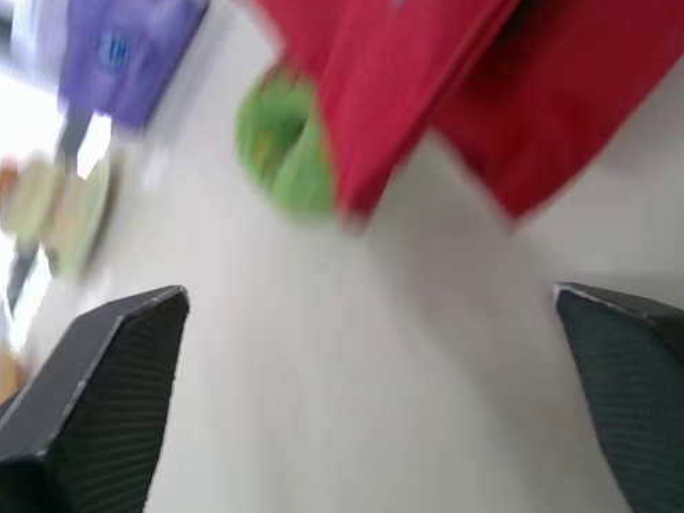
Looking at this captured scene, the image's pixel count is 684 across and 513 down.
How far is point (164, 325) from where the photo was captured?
8.5 centimetres

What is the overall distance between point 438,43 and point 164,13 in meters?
0.308

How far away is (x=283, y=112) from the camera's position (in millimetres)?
187

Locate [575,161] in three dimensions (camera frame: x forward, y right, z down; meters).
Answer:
(0.097, 0.041, -0.017)

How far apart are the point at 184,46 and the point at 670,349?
0.368 m

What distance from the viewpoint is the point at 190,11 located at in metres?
0.358

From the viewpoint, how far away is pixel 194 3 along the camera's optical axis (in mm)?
357

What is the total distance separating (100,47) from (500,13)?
0.336 m

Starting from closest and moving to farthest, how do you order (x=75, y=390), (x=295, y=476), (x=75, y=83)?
(x=75, y=390), (x=295, y=476), (x=75, y=83)

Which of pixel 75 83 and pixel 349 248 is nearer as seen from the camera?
pixel 349 248

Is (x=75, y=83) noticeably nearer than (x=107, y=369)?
No

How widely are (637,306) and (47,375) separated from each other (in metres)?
0.080

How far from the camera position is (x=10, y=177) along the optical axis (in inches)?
16.49

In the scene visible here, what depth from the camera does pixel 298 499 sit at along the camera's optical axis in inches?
5.32

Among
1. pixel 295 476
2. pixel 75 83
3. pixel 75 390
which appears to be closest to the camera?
pixel 75 390

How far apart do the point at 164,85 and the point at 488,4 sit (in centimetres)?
33.2

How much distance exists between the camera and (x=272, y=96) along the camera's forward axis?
0.188m

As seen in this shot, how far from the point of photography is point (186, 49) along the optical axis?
0.367m

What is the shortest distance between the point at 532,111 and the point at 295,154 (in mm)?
83

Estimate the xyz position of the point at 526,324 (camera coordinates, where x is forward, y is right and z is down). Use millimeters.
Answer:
(101, 34, 13)

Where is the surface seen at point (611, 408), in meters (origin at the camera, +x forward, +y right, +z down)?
(0.082, 0.040, 0.023)

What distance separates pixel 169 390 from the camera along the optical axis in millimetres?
85
